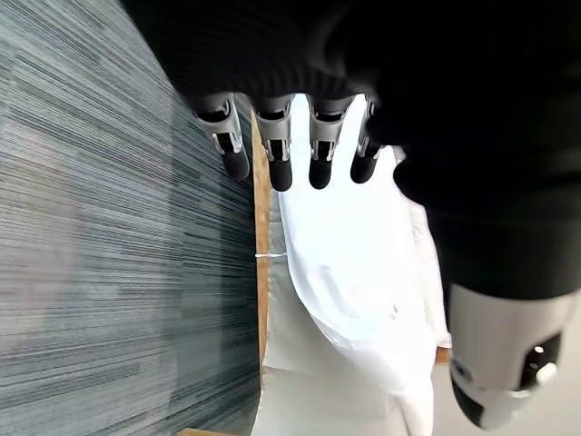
**Determine whether the surface at (280,290) or the surface at (230,393) is closer to the camera. Tell me briefly.**
That would be the surface at (280,290).

**For this photo, is the surface at (340,411) or the surface at (3,266) closer to the camera? Tell me briefly.**
The surface at (3,266) is in front.

**Report the depth value at the surface at (382,384). Measure in centimeters. Tell me briefly.**
About 51.5 cm.

**What depth does the camera see the surface at (14,38) at (centimeters)? Tell me briefly.**
42.6 cm.

**Could you tell me how far apart the surface at (122,316) and the surface at (14,38) really are (centimeters)? Tell me briefly.**
The distance is about 48.6 cm.

**How far is the surface at (122,316) from where the picture was taken (centimeters)? Tell me briefly.**
I'd estimate 55.0 cm.

**Between the surface at (382,384) and the surface at (340,411), what's the distance (centimeters)? Tell me briefly.**
I'd say 9.1 cm.

